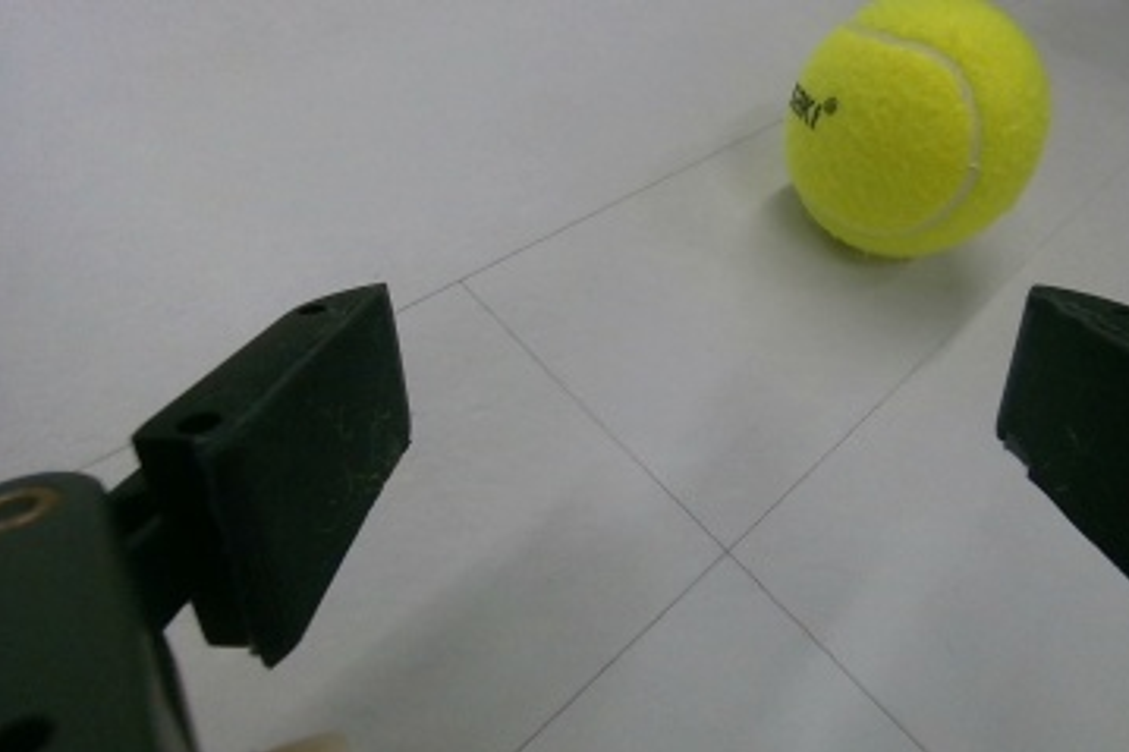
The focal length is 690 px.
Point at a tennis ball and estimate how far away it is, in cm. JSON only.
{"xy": [916, 124], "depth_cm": 15.5}
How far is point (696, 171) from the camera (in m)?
0.208
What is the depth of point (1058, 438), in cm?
8.5
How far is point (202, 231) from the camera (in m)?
0.164
